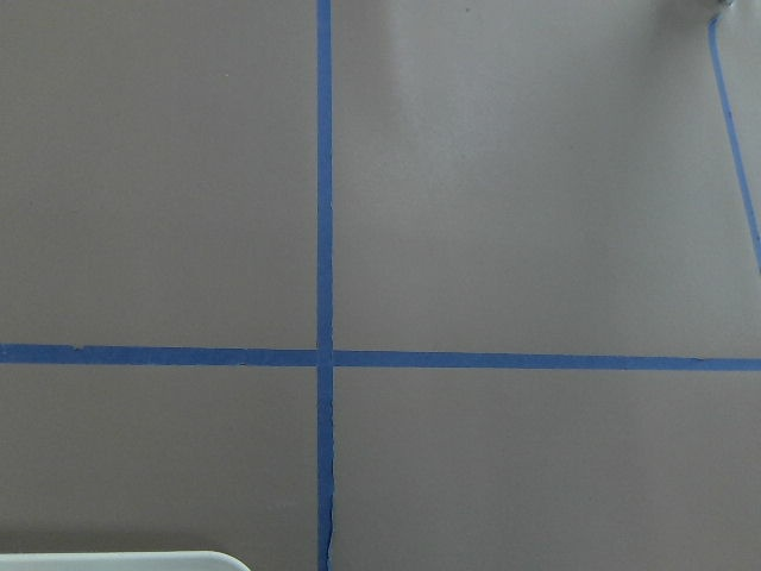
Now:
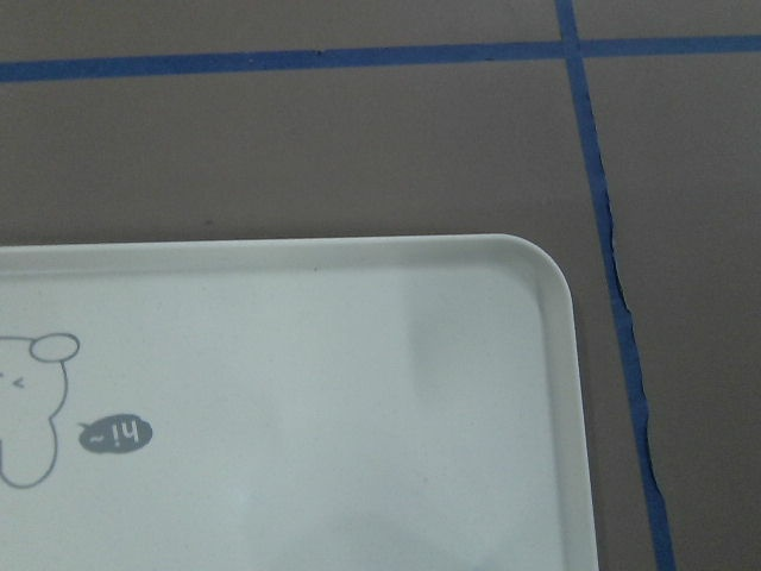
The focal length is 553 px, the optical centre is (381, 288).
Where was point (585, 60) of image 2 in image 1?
[335, 368]
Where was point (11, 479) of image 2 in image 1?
out of view
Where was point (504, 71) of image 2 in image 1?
[256, 377]
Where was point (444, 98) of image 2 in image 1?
[191, 399]
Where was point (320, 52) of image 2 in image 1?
[76, 348]
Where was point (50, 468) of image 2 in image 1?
out of view
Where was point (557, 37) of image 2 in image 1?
[312, 346]
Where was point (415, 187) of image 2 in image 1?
[143, 487]
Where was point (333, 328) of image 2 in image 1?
out of view
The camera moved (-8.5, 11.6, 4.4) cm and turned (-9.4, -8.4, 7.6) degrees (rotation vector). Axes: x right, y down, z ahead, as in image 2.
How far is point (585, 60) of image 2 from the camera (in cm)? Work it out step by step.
Match in image 1: (335, 368)
Lens distortion: small
With the camera's turn undone = (335, 368) rotated by (9.4, 8.4, -7.6) degrees = (421, 277)
Shift in y = 277 - 60 = 217 px
Pixels from centre = 277 - 288 = -11 px
Depth = (focal length · move down - pixels from centre · move ahead) / shift = (553 · 11.6 - (-11) · 4.4) / 217 = (6414.8 - (-48.4)) / 217 = 6463.2 / 217 = 29.8 cm
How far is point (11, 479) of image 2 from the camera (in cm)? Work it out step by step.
Match in image 1: out of view, so can't triangulate
Depth by eye ≈ 22.4 cm
